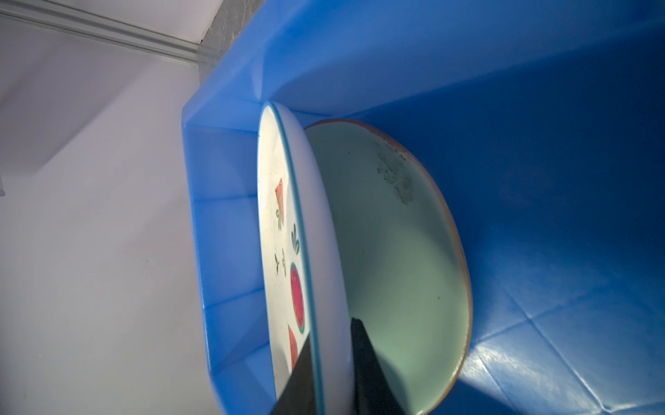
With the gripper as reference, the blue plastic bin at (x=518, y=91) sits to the right.
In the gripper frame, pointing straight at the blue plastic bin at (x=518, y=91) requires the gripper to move up.
